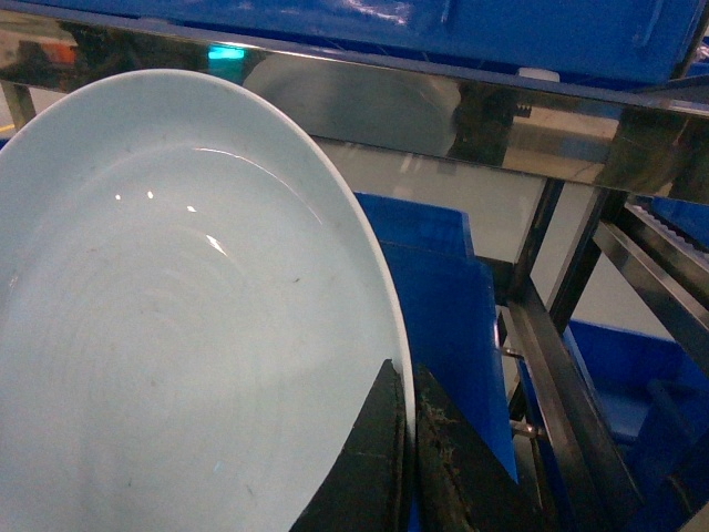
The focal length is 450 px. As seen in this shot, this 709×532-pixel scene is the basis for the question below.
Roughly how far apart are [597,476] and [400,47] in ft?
1.80

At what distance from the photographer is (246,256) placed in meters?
0.12

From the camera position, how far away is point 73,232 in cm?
14.8

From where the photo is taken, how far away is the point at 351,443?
0.07 m

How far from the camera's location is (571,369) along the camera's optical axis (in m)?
0.71

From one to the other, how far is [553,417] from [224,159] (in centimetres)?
67.4

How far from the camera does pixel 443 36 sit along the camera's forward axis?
242 millimetres

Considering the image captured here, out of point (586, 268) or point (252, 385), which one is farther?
point (586, 268)

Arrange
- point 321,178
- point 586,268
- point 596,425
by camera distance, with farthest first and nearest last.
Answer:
1. point 586,268
2. point 596,425
3. point 321,178

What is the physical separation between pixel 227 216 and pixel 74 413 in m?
0.08

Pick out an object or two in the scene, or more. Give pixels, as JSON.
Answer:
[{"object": "blue tray", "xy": [443, 321]}]

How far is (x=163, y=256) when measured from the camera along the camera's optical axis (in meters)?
0.14

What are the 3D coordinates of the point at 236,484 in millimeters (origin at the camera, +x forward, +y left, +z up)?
(116, 33, -54)

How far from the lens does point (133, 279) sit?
0.14 meters

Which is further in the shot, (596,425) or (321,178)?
(596,425)

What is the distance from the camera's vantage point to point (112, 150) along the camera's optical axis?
0.465 ft

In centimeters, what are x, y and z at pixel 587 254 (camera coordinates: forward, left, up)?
(95.3, -48.5, 4.9)

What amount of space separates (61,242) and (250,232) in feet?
0.24
